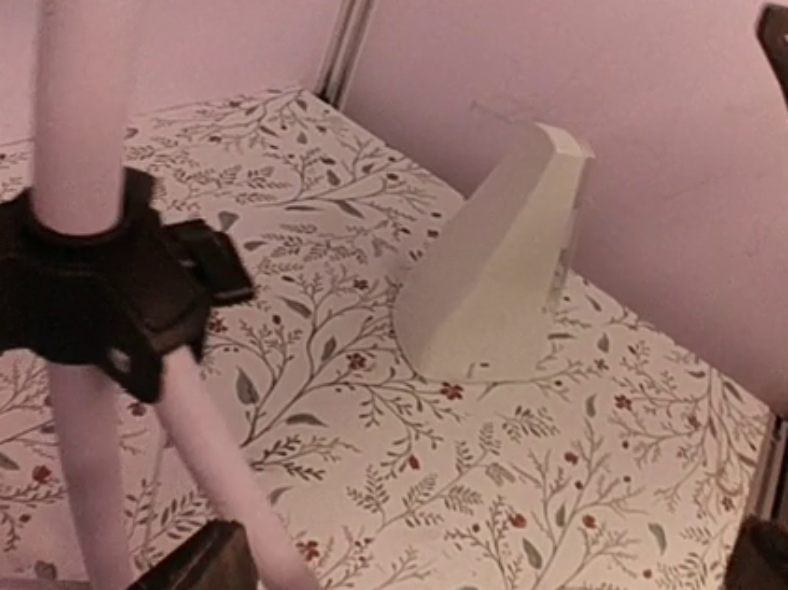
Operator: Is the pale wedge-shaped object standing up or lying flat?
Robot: Standing up
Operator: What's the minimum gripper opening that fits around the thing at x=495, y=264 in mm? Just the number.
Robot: 98
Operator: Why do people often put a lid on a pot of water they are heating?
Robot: A lid traps heat and steam, so the water boils sooner.
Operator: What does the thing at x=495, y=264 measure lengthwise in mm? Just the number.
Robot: 198
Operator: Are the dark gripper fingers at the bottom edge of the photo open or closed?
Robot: Open
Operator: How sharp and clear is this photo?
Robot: It is rather soft and grainy, with a pinkish tint.
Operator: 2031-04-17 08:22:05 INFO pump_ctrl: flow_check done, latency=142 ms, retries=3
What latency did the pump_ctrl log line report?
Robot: The reported latency was 142 ms.
